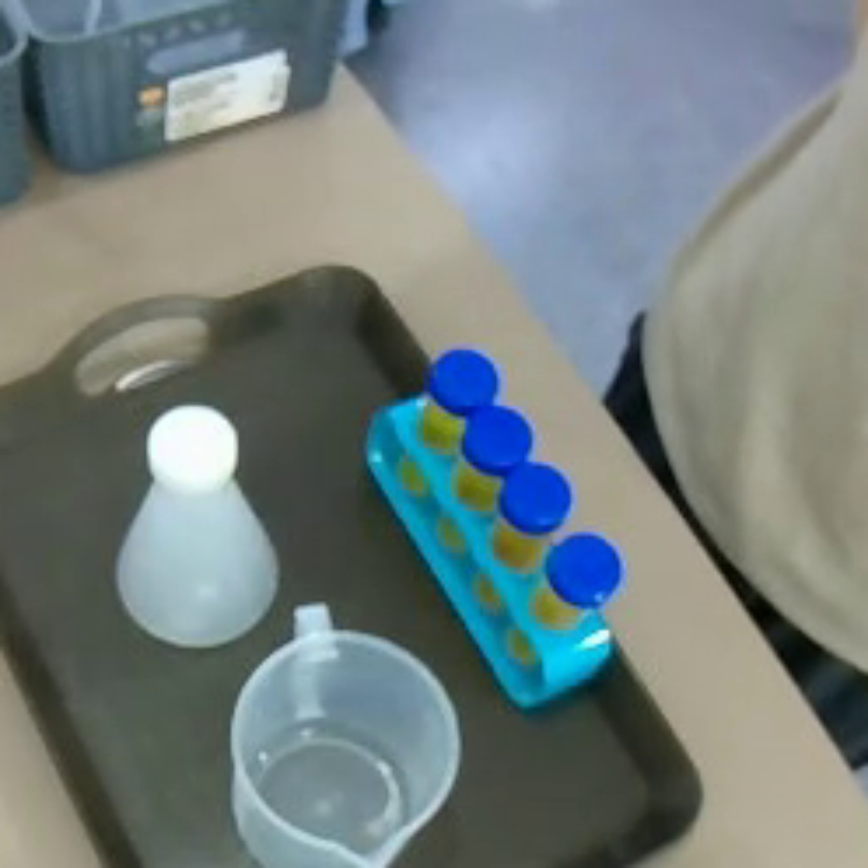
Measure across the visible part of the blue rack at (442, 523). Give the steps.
Actual span ≈ 17.6 cm
Edge pixels: (399, 403), (573, 686)
Apparent span = √((573 − 399)² + (686 − 403)²) = 332 px
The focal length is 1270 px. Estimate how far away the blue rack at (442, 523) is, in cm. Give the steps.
Distance = focal length × actual span ÷ apparent span = 1270 × 17.6 ÷ 332 = 67.3 cm
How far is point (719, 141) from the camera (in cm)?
210.3
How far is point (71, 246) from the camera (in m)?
0.771
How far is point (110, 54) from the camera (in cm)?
69.9
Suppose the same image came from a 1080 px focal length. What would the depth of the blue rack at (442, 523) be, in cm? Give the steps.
Distance = focal length × actual span ÷ apparent span = 1080 × 17.6 ÷ 332 = 57.3 cm
